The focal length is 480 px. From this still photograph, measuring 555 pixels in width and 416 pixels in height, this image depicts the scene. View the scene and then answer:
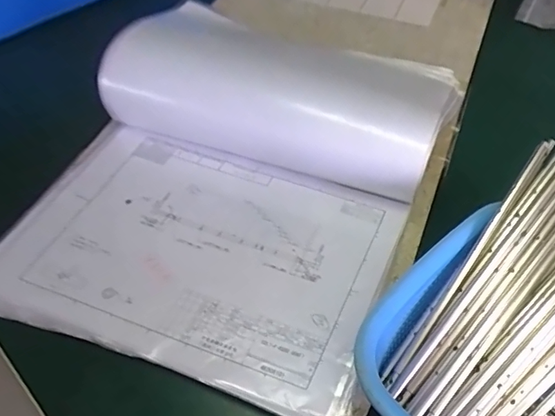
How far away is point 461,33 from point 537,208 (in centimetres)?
34.8

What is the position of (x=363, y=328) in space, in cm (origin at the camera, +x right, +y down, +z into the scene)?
(5.5, 7.7, 29.7)

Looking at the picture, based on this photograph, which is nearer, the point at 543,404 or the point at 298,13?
the point at 543,404

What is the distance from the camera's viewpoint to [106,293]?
39.0cm

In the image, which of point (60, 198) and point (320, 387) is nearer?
point (320, 387)

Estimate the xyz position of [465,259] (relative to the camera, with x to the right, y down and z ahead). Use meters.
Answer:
(0.137, 0.038, 0.334)

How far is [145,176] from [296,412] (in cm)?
25.6

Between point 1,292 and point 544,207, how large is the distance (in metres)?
0.410

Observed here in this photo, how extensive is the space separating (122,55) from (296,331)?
28.2 centimetres

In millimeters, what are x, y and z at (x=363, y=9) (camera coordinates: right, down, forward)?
(113, -249, 642)

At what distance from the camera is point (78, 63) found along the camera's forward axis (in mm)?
625

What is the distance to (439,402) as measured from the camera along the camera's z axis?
0.976 ft

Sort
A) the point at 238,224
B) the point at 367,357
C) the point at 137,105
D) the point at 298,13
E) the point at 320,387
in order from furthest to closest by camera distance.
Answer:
the point at 298,13 > the point at 137,105 > the point at 238,224 > the point at 320,387 > the point at 367,357

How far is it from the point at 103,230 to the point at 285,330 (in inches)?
6.92

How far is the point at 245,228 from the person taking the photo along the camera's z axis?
43.0 cm

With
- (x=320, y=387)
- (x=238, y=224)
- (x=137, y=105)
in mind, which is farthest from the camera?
(x=137, y=105)

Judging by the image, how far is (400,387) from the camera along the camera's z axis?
0.314 m

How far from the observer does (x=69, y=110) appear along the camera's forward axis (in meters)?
0.669

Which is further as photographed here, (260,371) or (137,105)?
(137,105)

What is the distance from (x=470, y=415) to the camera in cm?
28.6

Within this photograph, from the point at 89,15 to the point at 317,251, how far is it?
1.314ft

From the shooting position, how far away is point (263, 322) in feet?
1.216

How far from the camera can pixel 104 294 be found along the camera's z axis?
0.389 metres
